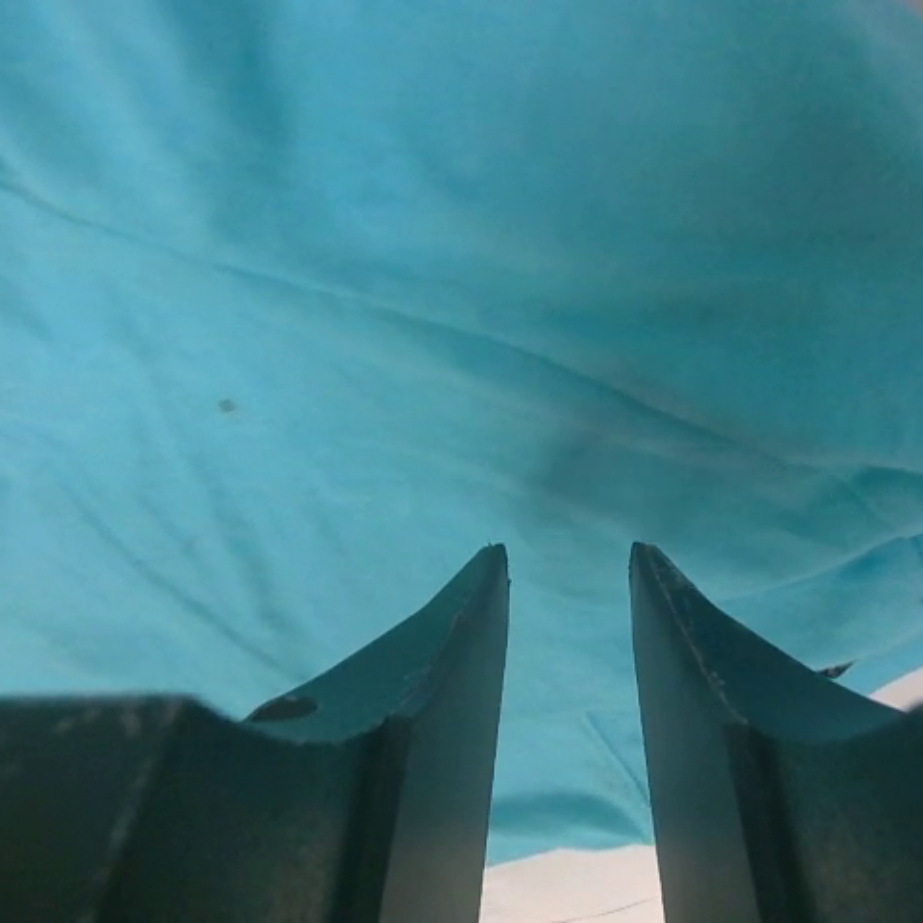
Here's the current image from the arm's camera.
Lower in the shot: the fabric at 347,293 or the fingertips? the fingertips
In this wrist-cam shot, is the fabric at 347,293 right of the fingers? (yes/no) no
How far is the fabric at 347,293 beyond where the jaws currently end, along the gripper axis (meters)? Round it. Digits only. 0.05
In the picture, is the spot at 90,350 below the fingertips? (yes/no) no
